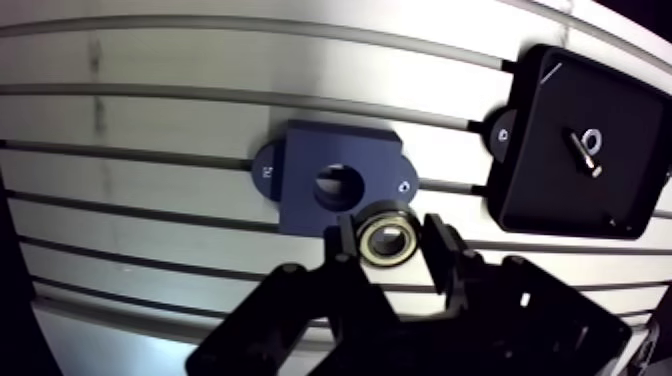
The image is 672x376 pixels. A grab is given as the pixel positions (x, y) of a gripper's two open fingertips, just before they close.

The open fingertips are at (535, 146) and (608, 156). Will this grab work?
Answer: No

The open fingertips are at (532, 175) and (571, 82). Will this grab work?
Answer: No

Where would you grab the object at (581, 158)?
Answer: [[560, 189], [601, 103]]

